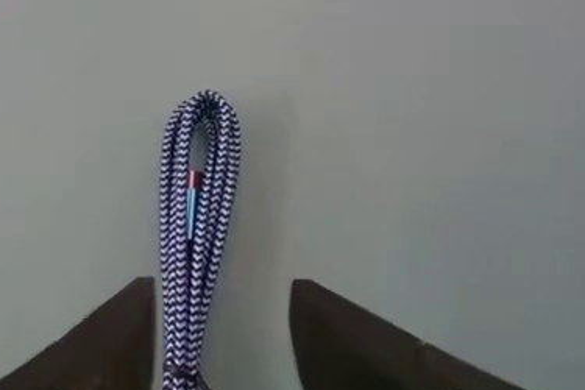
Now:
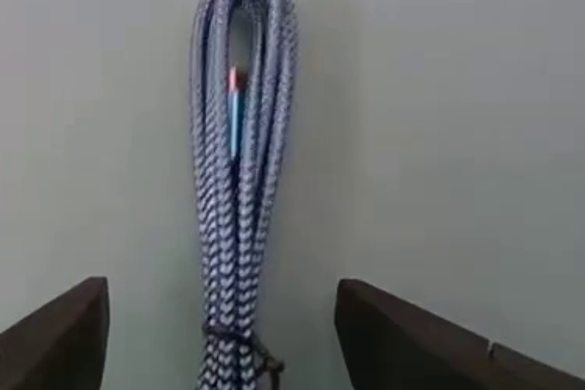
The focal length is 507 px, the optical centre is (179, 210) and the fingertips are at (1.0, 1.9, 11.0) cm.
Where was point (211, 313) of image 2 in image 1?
[168, 351]
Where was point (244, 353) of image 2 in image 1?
[190, 386]
